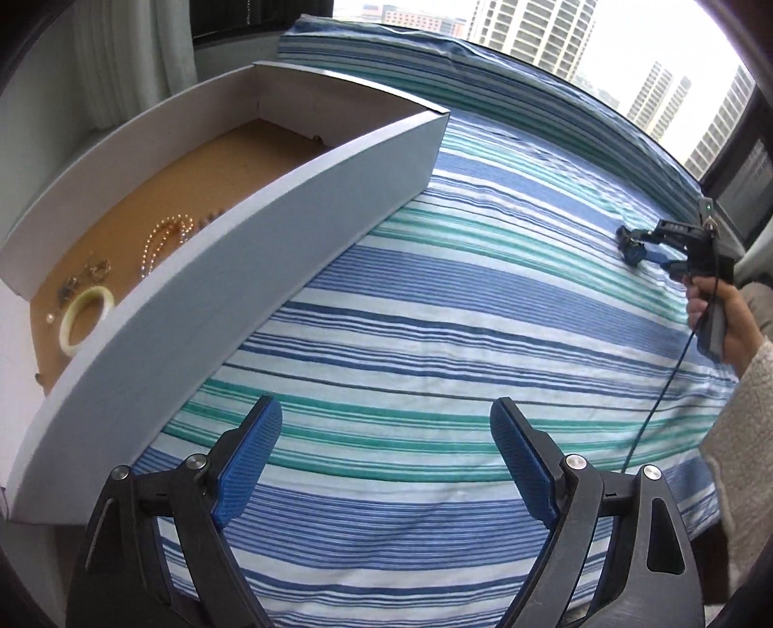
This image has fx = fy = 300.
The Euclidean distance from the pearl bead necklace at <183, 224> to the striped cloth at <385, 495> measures 30 cm.
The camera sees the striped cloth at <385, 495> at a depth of 17 cm.
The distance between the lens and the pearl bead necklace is 24 cm.
